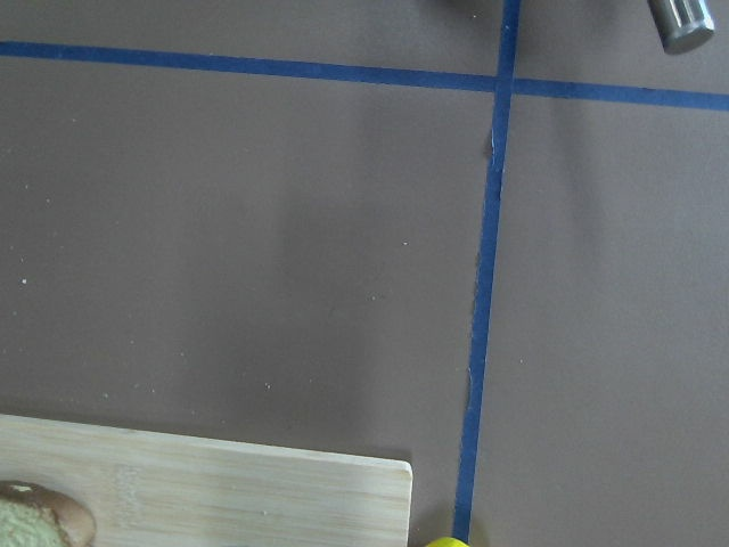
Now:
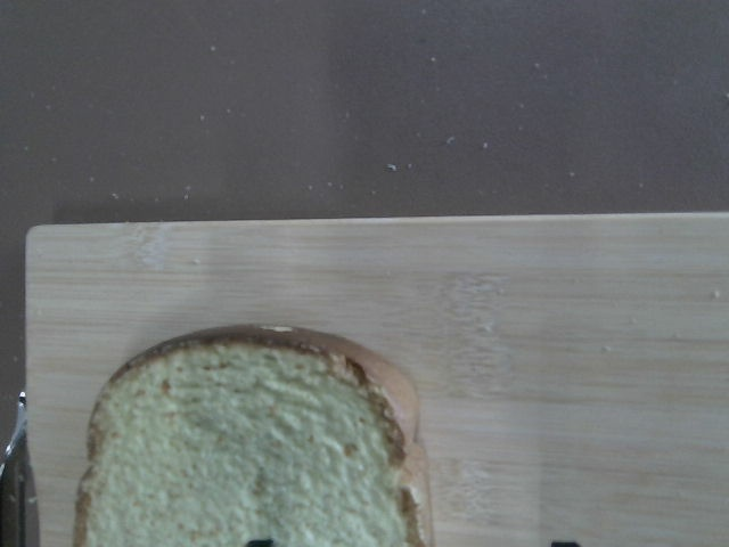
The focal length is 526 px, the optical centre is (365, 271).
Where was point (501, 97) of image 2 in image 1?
[162, 367]
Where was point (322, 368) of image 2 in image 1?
[37, 515]
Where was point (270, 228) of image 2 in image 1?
[28, 429]
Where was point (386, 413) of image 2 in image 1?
[66, 538]
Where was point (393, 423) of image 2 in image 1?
[69, 543]
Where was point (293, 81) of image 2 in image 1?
[56, 340]
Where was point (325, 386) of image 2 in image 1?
[38, 524]
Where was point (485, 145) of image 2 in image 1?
[152, 391]
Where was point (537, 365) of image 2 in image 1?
[153, 514]
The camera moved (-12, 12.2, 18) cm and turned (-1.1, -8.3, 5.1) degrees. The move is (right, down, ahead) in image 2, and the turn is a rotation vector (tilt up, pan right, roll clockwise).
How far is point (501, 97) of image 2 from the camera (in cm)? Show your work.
In image 1: (162, 367)
Lens distortion: small
With the camera's turn undone = (162, 367) rotated by (1.1, 8.3, -5.1) degrees = (254, 366)
Parallax in y = 366 − 97 = 269 px
Pixels from centre = 366 − 271 = 95 px
Depth = (focal length × move down − pixels from centre × move ahead) ÷ parallax = (526 × 12.2 − 95 × 18) ÷ 269 = (6417.2 − 1710) ÷ 269 = 4707.2 ÷ 269 = 17.5 cm
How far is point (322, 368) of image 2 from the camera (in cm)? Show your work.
In image 1: (37, 515)
Lens distortion: small
With the camera's turn undone = (37, 515) rotated by (1.1, 8.3, -5.1) degrees = (157, 509)
Parallax in x = 157 − 322 = -165 px
Pixels from centre = 157 − 365 = -208 px
Depth = (focal length × move right − pixels from centre × move ahead) ÷ parallax = (526 × (-12) − (-208) × 18) ÷ (-165) = (-6312 − (-3744)) ÷ (-165) = -2568 ÷ (-165) = 15.6 cm
